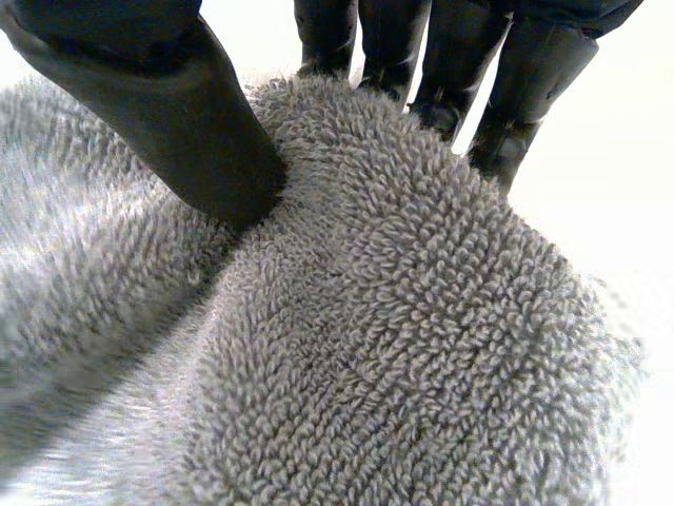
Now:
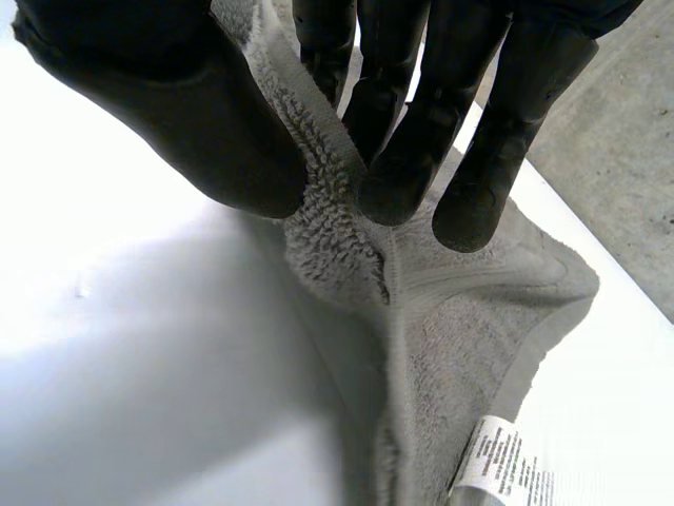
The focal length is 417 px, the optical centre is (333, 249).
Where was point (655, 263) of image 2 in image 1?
out of view
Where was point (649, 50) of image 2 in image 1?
out of view
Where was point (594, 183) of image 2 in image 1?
out of view
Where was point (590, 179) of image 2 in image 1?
out of view
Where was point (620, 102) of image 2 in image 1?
out of view
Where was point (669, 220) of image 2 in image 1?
out of view
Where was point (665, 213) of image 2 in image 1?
out of view
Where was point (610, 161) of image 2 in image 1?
out of view
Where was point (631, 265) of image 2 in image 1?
out of view
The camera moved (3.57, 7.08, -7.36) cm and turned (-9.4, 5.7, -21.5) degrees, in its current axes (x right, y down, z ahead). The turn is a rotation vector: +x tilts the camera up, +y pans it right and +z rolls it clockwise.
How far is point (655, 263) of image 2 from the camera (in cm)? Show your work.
In image 1: out of view, so can't triangulate
Depth by eye ≈ 52.4 cm
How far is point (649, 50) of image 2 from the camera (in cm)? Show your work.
In image 1: out of view, so can't triangulate
Depth by eye ≈ 51.0 cm
